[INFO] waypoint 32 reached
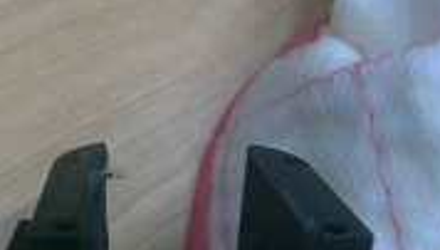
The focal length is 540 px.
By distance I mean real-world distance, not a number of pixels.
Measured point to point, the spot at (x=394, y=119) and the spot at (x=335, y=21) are 4.0 cm apart.
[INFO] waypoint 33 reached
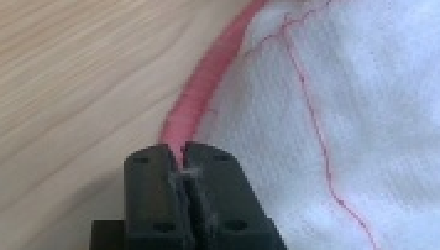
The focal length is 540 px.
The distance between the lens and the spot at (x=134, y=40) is 13.0 cm.
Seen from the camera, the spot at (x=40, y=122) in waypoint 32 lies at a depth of 13.6 cm.
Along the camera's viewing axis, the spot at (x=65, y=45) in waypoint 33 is 12.6 cm out.
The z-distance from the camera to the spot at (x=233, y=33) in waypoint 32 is 16.1 cm.
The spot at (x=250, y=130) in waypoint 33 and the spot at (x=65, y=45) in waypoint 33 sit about 4.9 cm from each other.
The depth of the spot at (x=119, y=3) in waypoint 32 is 16.1 cm.
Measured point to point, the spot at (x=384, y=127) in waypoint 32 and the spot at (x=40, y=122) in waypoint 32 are 8.3 cm apart.
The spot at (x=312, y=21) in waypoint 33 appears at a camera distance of 12.4 cm.
